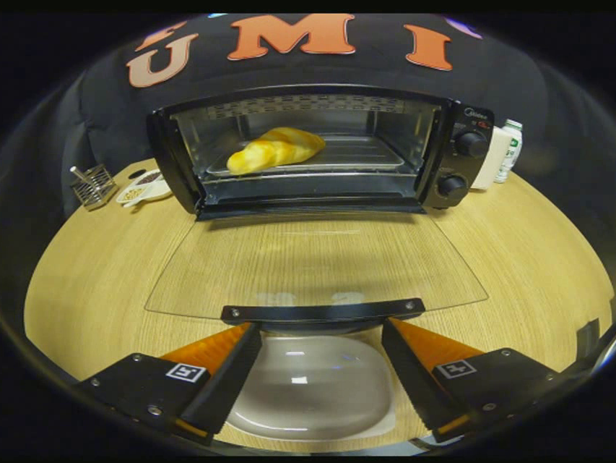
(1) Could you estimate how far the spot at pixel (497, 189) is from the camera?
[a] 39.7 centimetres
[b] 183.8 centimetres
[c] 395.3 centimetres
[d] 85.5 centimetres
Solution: [a] 39.7 centimetres
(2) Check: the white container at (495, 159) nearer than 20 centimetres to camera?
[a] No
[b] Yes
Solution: [a] No
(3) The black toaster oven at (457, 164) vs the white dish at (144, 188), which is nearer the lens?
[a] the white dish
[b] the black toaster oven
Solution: [b] the black toaster oven
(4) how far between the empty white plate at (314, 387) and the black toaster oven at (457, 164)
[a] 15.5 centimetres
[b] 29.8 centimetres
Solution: [b] 29.8 centimetres
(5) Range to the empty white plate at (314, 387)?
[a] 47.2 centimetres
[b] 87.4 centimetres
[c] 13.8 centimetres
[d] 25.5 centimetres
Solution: [c] 13.8 centimetres
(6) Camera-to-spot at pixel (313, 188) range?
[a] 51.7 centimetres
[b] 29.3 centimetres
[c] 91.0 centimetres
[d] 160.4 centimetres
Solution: [b] 29.3 centimetres
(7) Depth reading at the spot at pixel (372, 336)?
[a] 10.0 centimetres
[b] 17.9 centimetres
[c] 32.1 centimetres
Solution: [b] 17.9 centimetres
